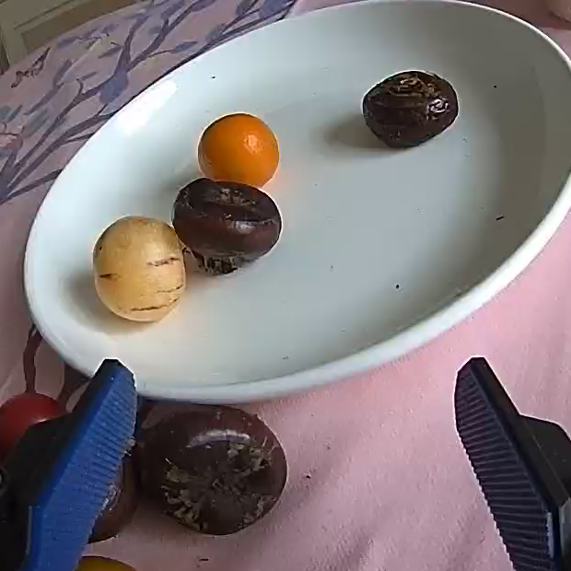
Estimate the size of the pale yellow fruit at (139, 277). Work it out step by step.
True size ≈ 3.9 cm
Edges: (139, 216), (139, 320)
Apparent size = 320 - 216 = 104 px
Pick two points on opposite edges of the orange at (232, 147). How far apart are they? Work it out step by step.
True size ≈ 3.6 cm
Edges: (199, 142), (278, 154)
Apparent size = √((278 - 199)² + (154 - 142)²) = 80 px
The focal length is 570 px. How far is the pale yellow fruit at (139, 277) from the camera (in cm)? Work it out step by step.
Distance from the camera = focal length × true size / apparent size = 570 × 3.9 / 104 = 21.4 cm
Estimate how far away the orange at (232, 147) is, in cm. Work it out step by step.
Distance from the camera = focal length × true size / apparent size = 570 × 3.6 / 80 = 25.6 cm
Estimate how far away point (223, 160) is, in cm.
24.8
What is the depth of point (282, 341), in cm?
19.5
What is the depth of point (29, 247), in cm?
24.4
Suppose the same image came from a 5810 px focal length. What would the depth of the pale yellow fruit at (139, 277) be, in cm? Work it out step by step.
Distance from the camera = focal length × true size / apparent size = 5810 × 3.9 / 104 = 217.9 cm
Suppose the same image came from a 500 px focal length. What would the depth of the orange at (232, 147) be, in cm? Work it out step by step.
Distance from the camera = focal length × true size / apparent size = 500 × 3.6 / 80 = 22.5 cm
